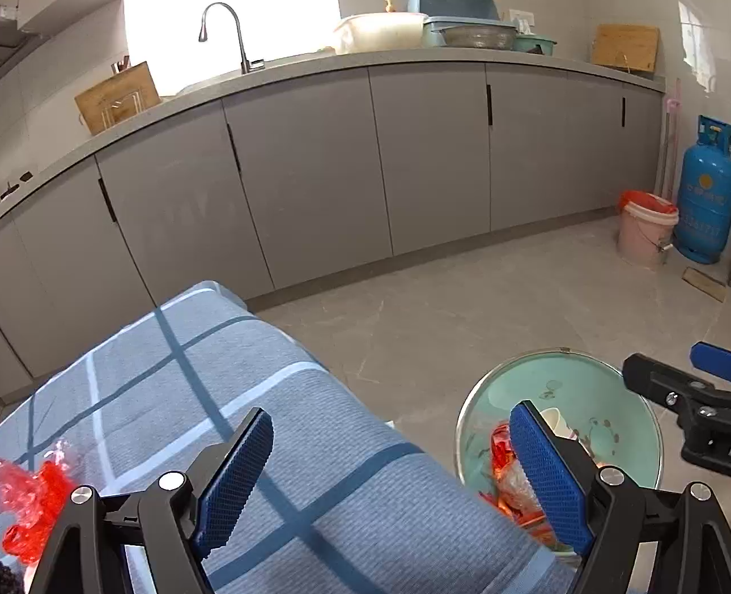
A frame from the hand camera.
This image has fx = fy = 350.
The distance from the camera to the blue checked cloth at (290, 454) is 19.4 cm.
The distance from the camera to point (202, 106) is 79.0 cm.
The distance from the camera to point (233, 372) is 26.1 cm.
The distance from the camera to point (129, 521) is 5.6 cm.
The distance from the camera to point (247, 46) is 112.2 cm.
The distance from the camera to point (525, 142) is 111.0 cm.
